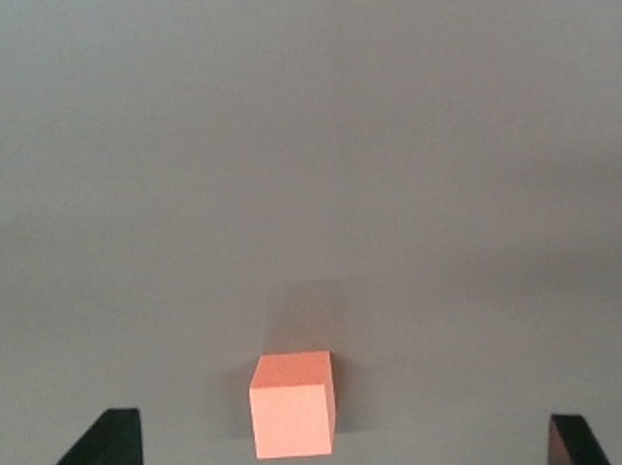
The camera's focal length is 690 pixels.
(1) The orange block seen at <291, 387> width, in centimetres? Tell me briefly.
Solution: The estimated width of the orange block seen at <291, 387> is 6.4 centimetres.
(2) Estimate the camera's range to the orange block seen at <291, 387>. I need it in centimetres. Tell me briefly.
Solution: The depth of the orange block seen at <291, 387> is 54.3 centimetres.
